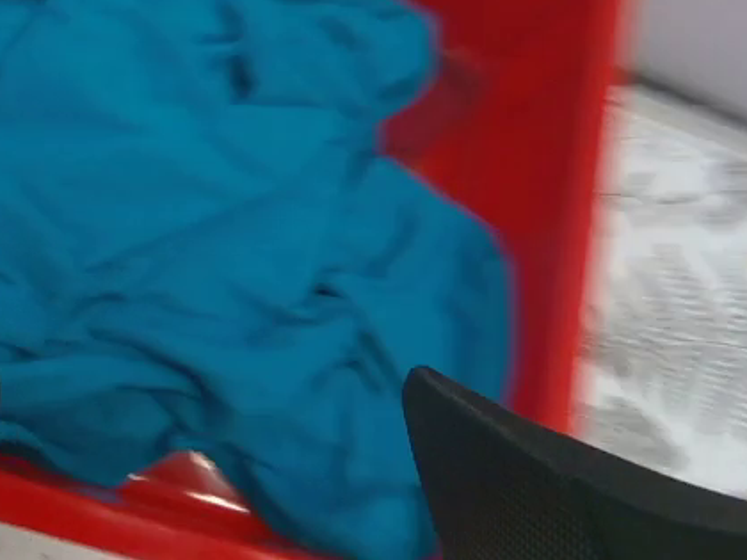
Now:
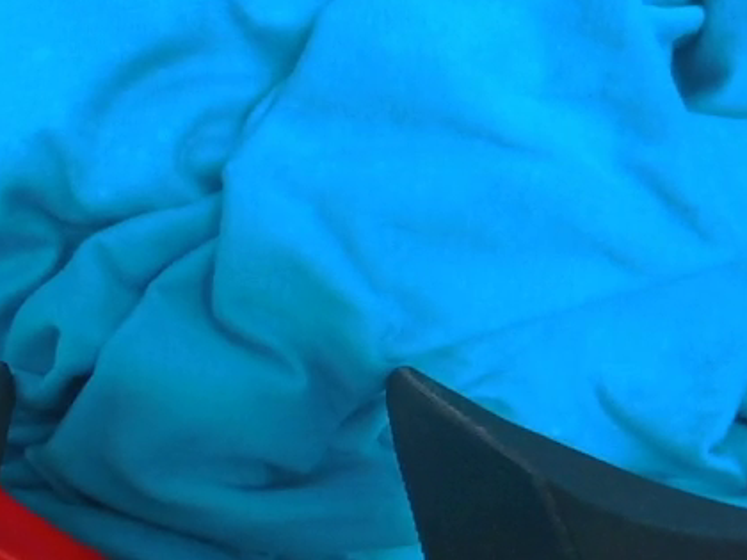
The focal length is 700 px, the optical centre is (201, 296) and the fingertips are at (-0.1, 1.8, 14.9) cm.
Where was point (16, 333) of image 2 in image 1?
out of view
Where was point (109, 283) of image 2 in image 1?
out of view
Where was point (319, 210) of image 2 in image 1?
[19, 181]
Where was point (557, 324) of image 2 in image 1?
[186, 238]
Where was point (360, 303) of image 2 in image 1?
[54, 237]
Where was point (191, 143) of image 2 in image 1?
out of view
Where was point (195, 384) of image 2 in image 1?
out of view
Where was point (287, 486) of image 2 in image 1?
[24, 360]
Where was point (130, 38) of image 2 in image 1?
out of view
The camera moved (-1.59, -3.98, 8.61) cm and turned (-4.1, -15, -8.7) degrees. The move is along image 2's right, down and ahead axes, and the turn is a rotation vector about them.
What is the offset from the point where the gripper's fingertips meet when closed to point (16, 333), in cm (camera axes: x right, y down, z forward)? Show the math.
Same point in image 1: out of view, so can't triangulate
Estimated depth ≈ 15.2 cm
Right of the camera = (x - centre x) · depth / focal length = (16 - 201) · 15.2 / 700 = -4.0 cm
Down from the camera = (y - centre y) · depth / focal length = (333 - 296) · 15.2 / 700 = 0.8 cm
Offset = (right, down, depth) - fingertips = (-4.0, 0.8, 15.2) - (-0.1, 1.8, 14.9) = (-3.9, -1.0, 0.3) cm
Between the fingers? maybe
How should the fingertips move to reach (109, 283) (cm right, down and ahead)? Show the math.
Same point in image 1: out of view, so can't triangulate
Estimated depth ≈ 14.8 cm
Right of the camera = (x - centre x) · depth / focal length = (109 - 201) · 14.8 / 700 = -1.9 cm
Down from the camera = (y - centre y) · depth / focal length = (283 - 296) · 14.8 / 700 = -0.3 cm
Offset = (right, down, depth) - fingertips = (-1.9, -0.3, 14.8) - (-0.1, 1.8, 14.9) = (-1.8, -2.1, -0.1) cm
Between the fingers? maybe
